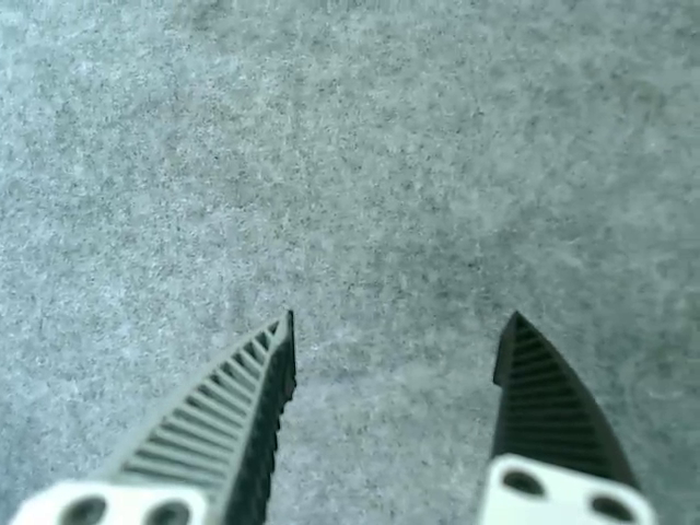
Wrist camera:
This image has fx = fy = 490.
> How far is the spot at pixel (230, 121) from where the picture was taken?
Estimated at 20.4 centimeters.
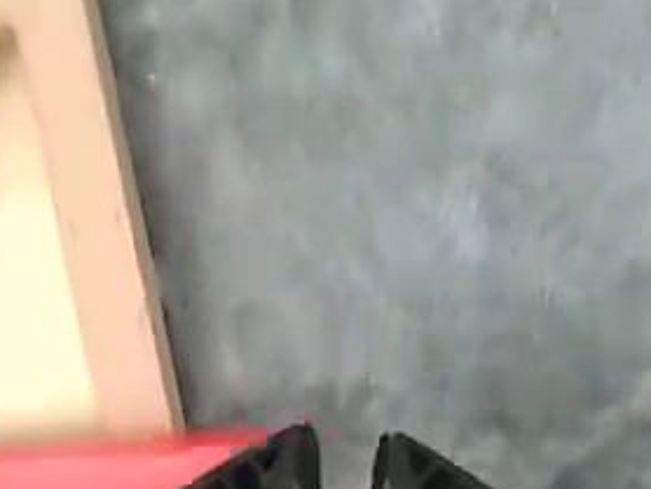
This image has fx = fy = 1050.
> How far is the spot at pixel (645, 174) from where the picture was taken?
Estimated at 15.1 centimeters.
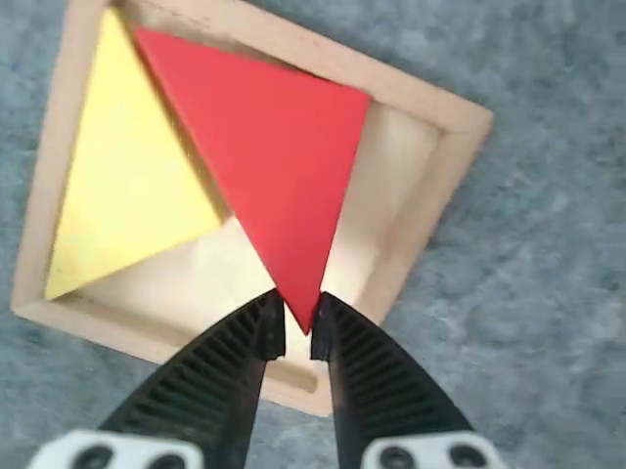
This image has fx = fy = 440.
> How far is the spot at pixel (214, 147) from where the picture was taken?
Estimated at 11.7 centimeters.
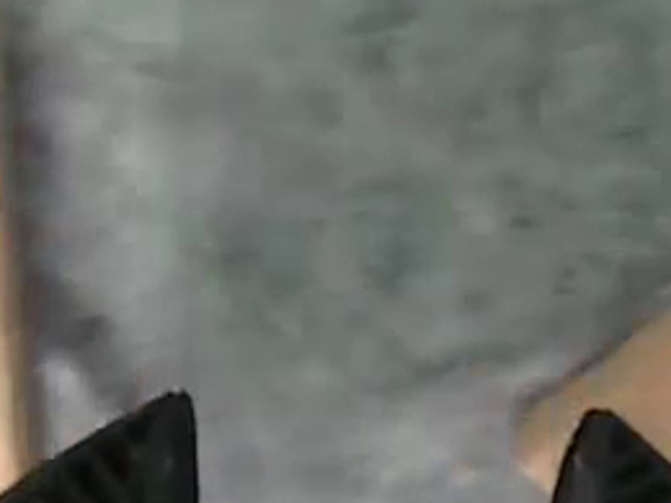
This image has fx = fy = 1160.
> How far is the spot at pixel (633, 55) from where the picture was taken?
Estimated at 11.4 centimeters.
